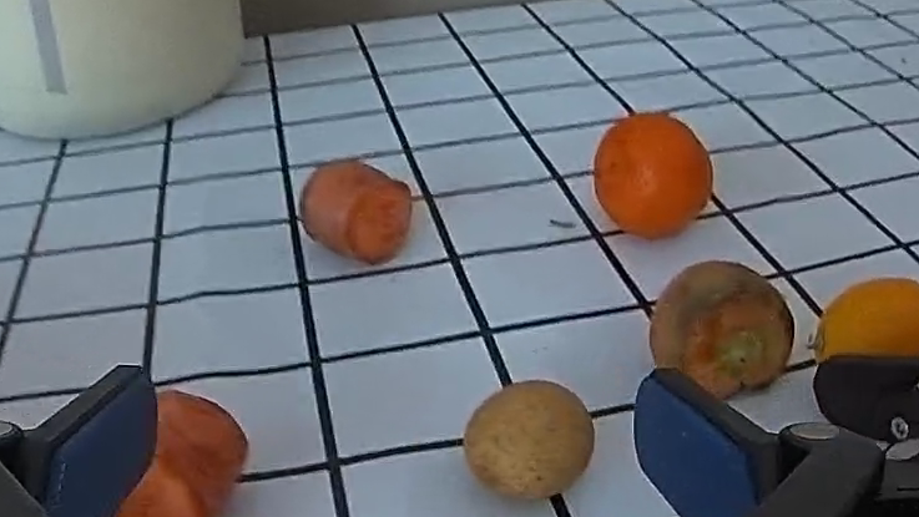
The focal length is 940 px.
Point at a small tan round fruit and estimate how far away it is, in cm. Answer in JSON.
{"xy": [525, 441], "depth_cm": 19.2}
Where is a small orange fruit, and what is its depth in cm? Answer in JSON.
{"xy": [650, 166], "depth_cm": 28.0}
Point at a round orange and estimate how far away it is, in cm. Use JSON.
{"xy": [893, 312], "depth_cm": 20.1}
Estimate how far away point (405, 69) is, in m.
0.444
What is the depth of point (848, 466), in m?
0.086
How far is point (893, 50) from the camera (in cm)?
42.9
